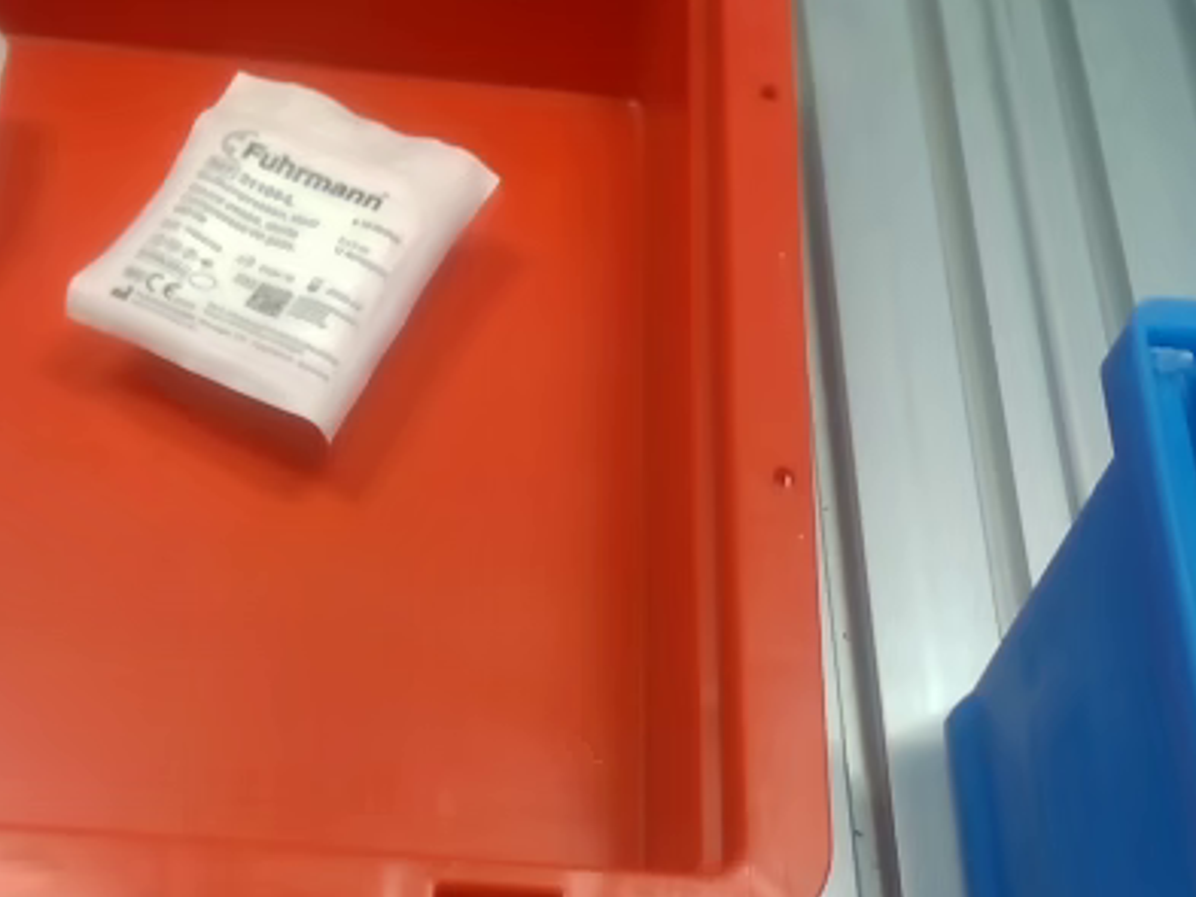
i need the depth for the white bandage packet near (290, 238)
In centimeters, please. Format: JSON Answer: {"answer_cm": 43.2}
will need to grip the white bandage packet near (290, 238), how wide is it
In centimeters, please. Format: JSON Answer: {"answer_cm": 6.7}
